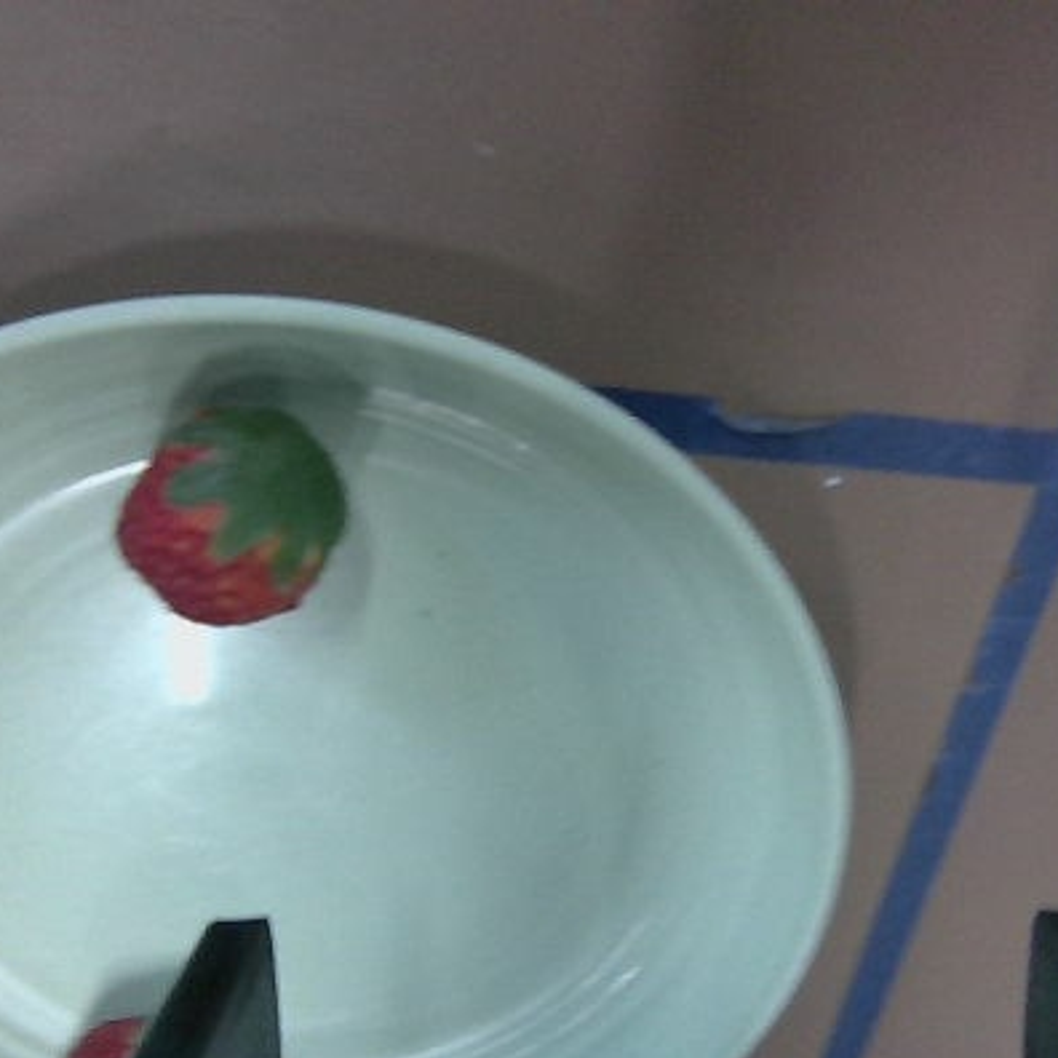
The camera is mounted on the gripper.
Q1. In the robot's view, is the strawberry seen at 231,522 wider than 62 mm?
A1. no

Q2. What horizontal direction, left or right, takes the strawberry seen at 231,522 to the plate seen at 522,781 in this picture?
A2. right

Q3. Which way in the image, up or down, should the robot move the strawberry seen at 231,522 to put it at the plate seen at 522,781?
A3. down

